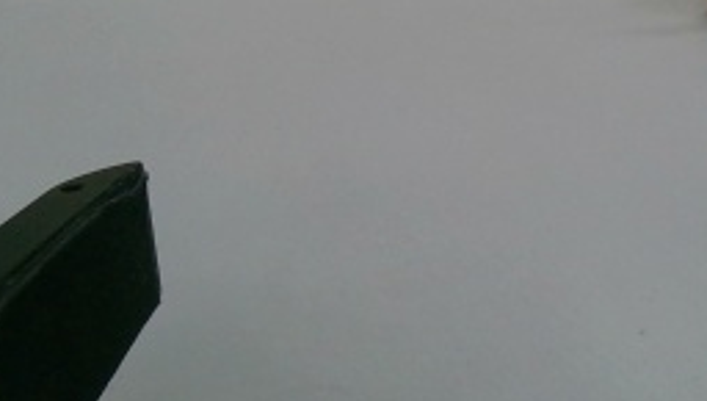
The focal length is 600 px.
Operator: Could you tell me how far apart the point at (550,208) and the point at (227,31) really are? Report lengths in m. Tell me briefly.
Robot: I get 0.182 m.
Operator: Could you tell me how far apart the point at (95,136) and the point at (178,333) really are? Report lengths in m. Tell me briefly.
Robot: I get 0.099 m.
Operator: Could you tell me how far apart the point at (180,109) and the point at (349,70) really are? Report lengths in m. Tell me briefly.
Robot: I get 0.079 m.
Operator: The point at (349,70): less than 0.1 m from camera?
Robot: no
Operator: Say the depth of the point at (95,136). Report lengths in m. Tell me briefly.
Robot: It's roughly 0.232 m from the lens.
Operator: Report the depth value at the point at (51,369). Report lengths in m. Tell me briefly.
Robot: Around 0.068 m.
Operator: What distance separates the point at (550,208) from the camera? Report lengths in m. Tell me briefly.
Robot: Somewhere near 0.216 m.
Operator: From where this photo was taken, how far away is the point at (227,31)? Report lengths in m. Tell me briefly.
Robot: The depth is 0.301 m.
